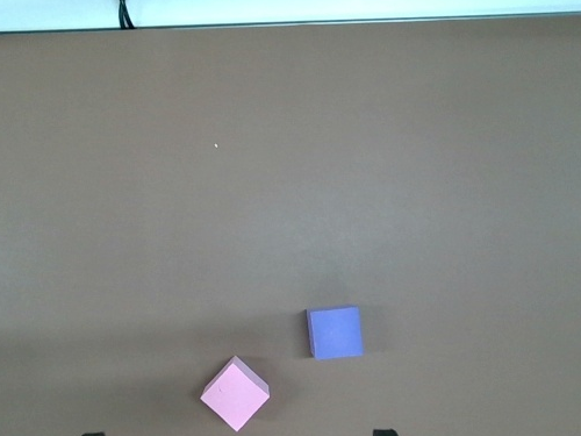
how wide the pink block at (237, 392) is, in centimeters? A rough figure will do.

About 6 centimeters.

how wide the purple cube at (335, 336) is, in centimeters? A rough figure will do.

About 6 centimeters.

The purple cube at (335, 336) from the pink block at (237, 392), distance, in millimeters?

About 137 millimeters.

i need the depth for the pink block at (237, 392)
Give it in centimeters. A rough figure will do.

About 55 centimeters.

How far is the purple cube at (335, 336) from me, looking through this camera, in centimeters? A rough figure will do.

About 55 centimeters.

